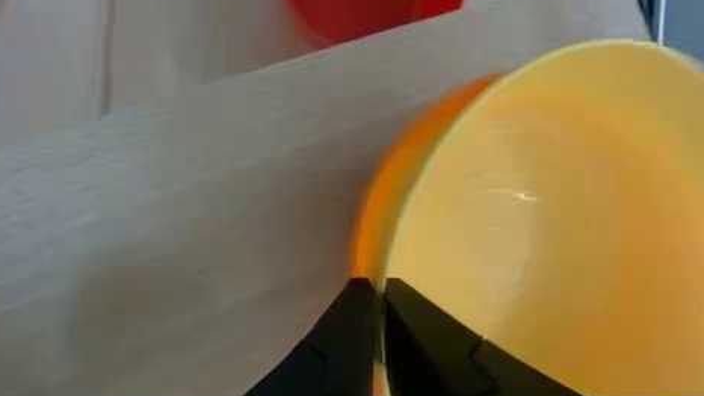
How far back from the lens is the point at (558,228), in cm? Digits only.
15.9
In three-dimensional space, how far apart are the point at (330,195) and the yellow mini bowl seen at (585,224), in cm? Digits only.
8.3
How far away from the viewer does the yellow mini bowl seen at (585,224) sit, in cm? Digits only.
15.8
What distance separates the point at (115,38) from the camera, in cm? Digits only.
28.7
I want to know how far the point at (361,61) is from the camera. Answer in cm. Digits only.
17.2
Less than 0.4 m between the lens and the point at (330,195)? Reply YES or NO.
YES
